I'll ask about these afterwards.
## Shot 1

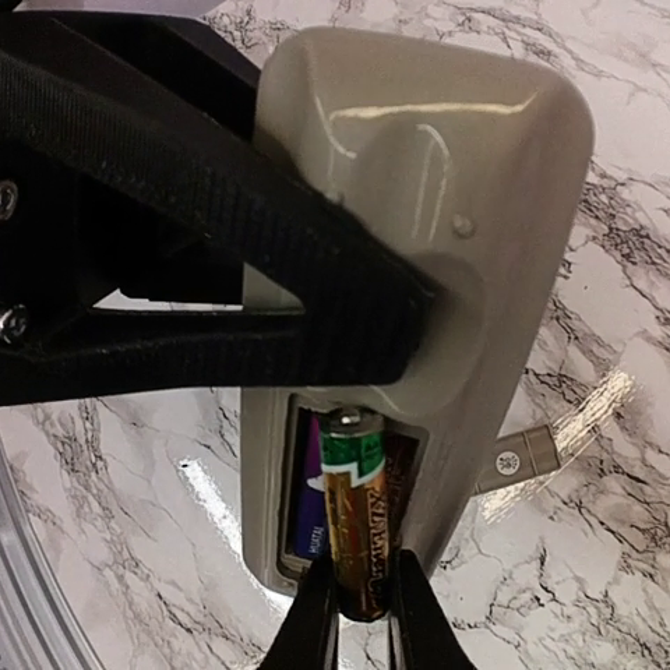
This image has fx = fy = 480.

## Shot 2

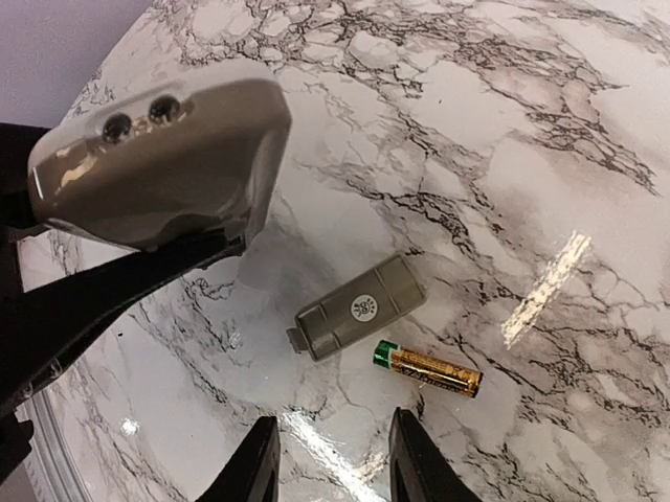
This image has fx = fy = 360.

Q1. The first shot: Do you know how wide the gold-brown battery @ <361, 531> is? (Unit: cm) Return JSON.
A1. {"value_cm": 1.1}

